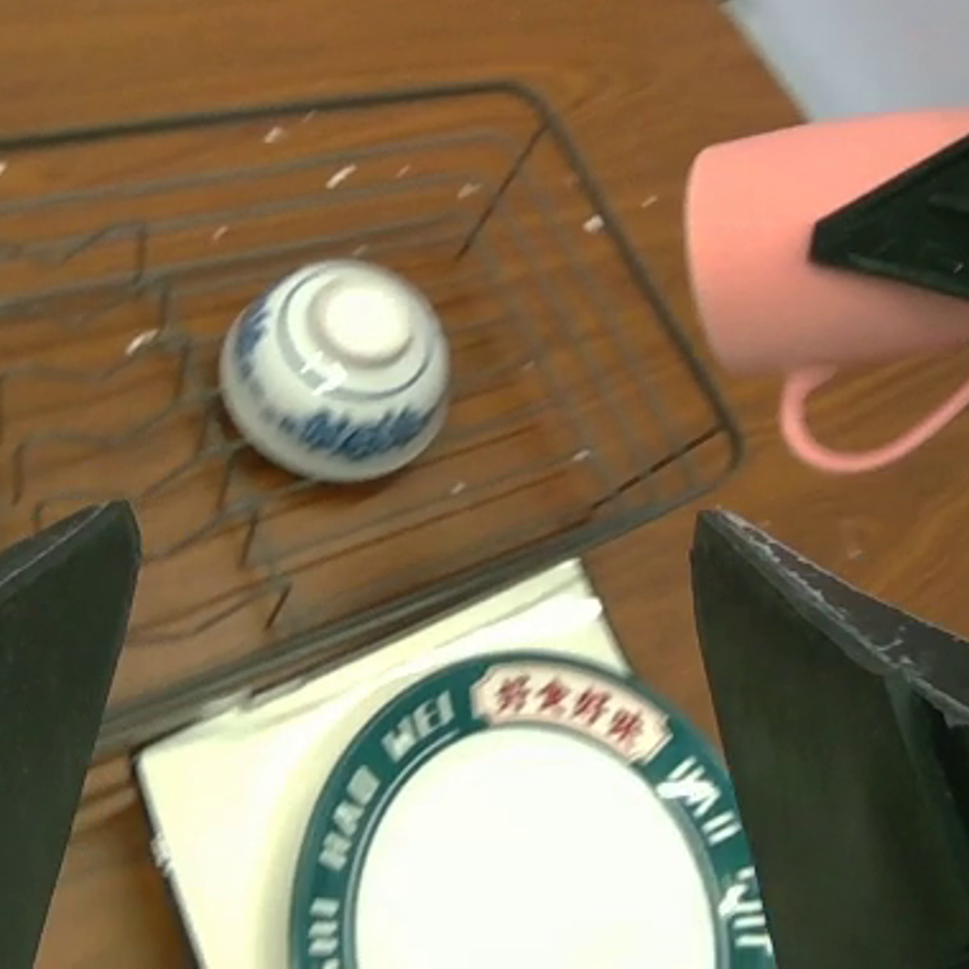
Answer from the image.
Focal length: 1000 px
* **jaw tip to the mug located at (791,317) distance (meters):** 0.202
* **TCP to the round lettered-rim plate located at (531,814) along tool axis (meters):** 0.049
* **the bowl located at (337,355) left-right offset (meters; count right as positive):** -0.050
* **the bowl located at (337,355) camera distance (meters):** 0.466
* **sideways offset of the round lettered-rim plate located at (531,814) from fingertips (meters; use signs: + is right):** +0.035
